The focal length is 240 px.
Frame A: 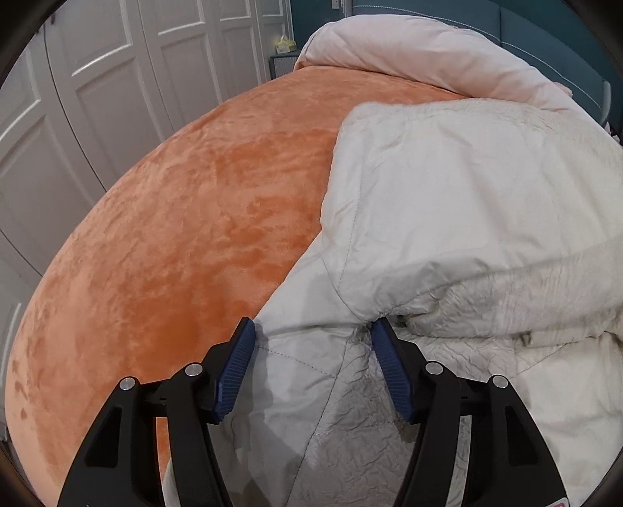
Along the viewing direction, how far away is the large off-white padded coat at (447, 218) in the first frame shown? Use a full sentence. Along the camera's viewing axis, the large off-white padded coat at (447, 218) in the first frame shown is 4 inches out.
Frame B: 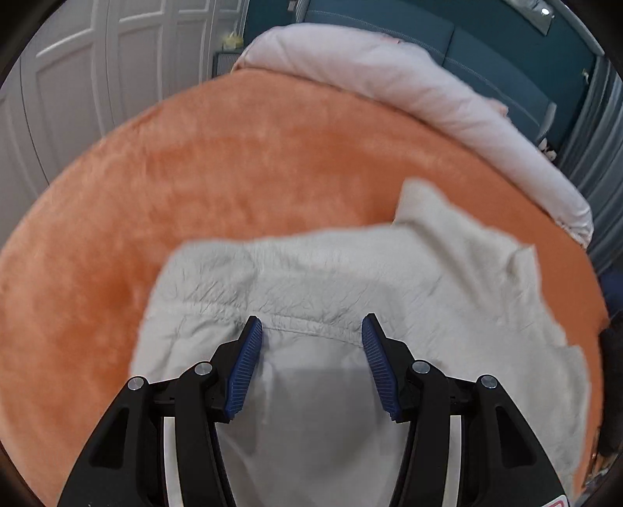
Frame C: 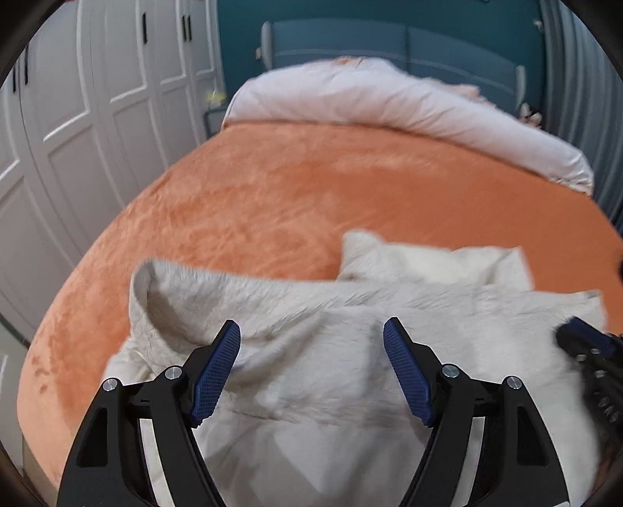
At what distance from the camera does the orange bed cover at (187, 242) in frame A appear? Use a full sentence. The orange bed cover at (187, 242) in frame A is at a depth of 6 inches.
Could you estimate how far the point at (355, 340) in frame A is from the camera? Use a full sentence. The camera is separated from the point at (355, 340) in frame A by 4 inches.
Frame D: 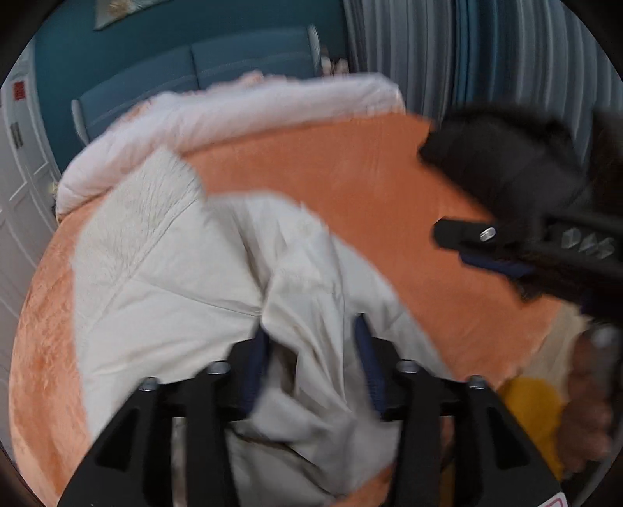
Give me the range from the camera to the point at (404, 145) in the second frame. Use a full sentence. The depth of the point at (404, 145) in the second frame is 17 inches.
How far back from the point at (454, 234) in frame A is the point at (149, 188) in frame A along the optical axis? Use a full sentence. With the point at (454, 234) in frame A set to zero depth, the point at (149, 188) in frame A sits at 5 inches.
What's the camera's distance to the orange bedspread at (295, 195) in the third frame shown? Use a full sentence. The range from the camera to the orange bedspread at (295, 195) in the third frame shown is 15 inches.
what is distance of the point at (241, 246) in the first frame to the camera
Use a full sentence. The point at (241, 246) in the first frame is at a depth of 6 inches.
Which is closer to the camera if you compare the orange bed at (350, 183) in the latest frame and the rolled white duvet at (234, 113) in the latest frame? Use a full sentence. Checking the orange bed at (350, 183) in the latest frame against the rolled white duvet at (234, 113) in the latest frame, the one with less depth is the orange bed.
